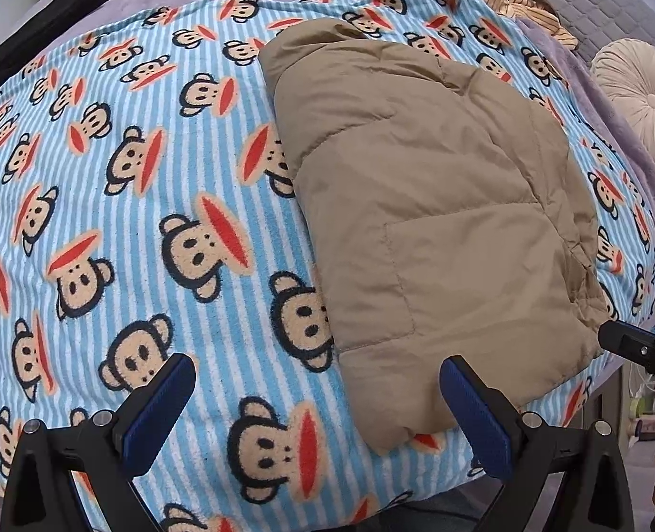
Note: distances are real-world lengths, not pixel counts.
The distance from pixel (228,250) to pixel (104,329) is 125 mm.
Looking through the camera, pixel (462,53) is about 349 mm away.
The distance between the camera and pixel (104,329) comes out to 181 mm.
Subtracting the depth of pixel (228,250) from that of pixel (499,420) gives -157 mm.
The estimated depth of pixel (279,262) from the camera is 226 mm.
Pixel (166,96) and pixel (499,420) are 388 mm apart.
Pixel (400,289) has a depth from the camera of 147 mm.
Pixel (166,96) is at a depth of 260 mm.
